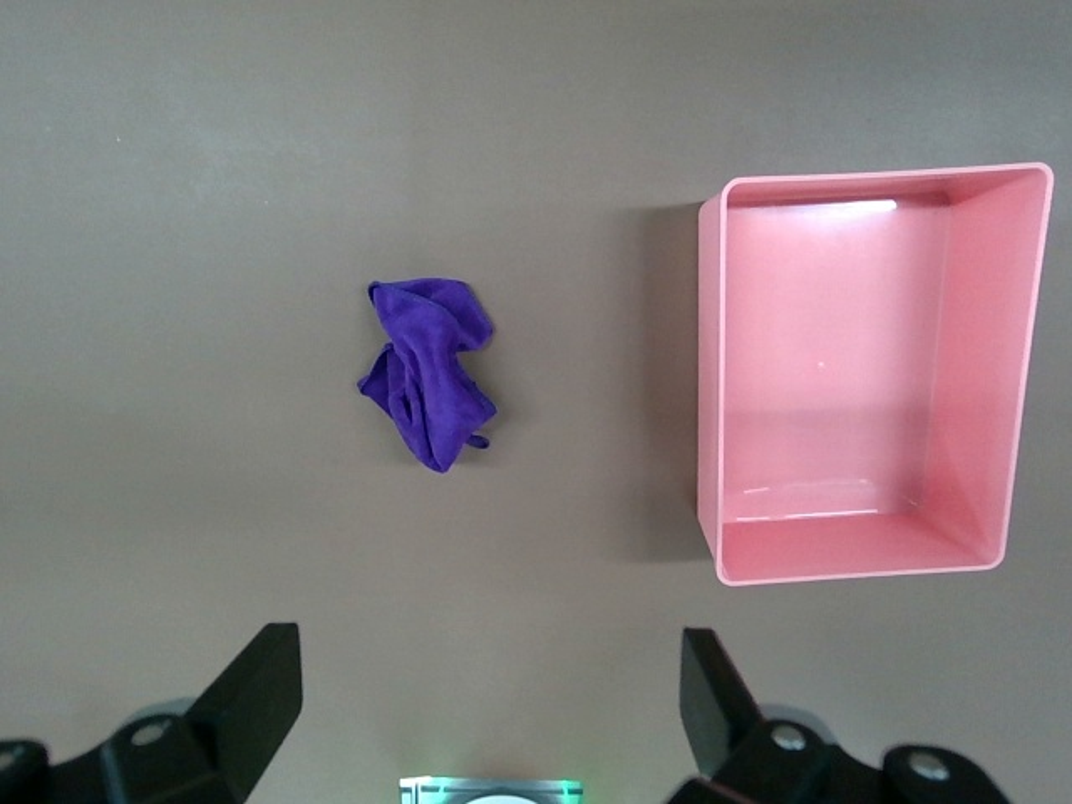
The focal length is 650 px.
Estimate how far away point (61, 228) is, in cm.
55.4
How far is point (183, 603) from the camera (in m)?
0.640
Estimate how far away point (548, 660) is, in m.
0.663
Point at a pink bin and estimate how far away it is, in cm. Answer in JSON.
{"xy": [868, 297], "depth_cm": 57.9}
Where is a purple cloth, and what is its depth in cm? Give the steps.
Pixel: (432, 319)
Edge pixels: (420, 280), (431, 468)
Span in pixels = √((431 - 420)² + (468 - 280)²) = 188 px
Real span ≈ 16.1 cm
Depth = focal length · real span / span in pixels = 650 · 16.1 / 188 = 55.7 cm
